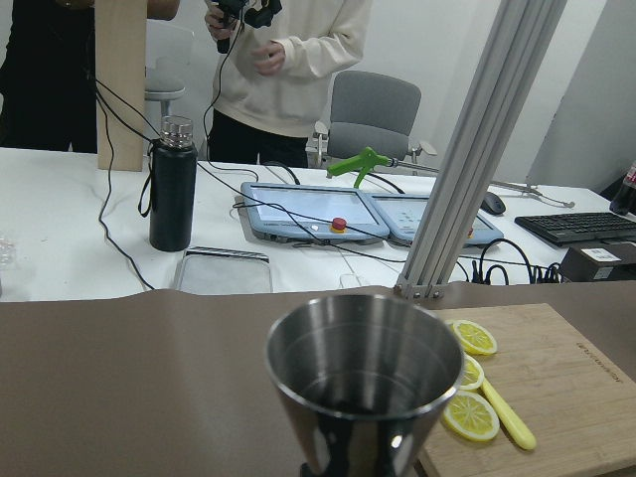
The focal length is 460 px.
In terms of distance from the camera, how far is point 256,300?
57.3cm

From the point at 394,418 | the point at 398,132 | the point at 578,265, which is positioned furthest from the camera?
the point at 398,132

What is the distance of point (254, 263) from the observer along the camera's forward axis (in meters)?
0.772

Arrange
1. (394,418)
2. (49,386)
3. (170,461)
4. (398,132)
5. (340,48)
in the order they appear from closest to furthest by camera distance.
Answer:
(394,418) → (170,461) → (49,386) → (340,48) → (398,132)

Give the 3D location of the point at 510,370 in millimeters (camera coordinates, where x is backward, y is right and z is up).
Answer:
(-536, 222, -150)

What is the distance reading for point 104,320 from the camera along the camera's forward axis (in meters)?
0.492

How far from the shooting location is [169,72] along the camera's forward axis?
2.109 m

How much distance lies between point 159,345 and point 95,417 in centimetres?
9.7

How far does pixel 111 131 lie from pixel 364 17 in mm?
743

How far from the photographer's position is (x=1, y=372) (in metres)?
0.412

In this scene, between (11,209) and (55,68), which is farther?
(55,68)

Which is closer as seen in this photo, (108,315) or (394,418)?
(394,418)

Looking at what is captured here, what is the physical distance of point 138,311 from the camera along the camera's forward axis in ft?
1.669

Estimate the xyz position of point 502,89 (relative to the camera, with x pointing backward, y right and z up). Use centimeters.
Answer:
(-51.0, 20.3, 16.7)

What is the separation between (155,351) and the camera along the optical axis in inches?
18.48

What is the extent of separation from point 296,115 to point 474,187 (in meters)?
0.941

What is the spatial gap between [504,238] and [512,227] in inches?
7.84

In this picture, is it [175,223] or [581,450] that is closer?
[581,450]

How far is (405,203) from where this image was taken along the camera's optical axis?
1160 mm

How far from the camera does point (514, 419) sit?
1.497 feet

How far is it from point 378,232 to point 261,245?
25.4cm

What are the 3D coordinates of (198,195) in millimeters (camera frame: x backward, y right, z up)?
(-1018, -265, 101)

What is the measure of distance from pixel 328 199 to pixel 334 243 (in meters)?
0.163
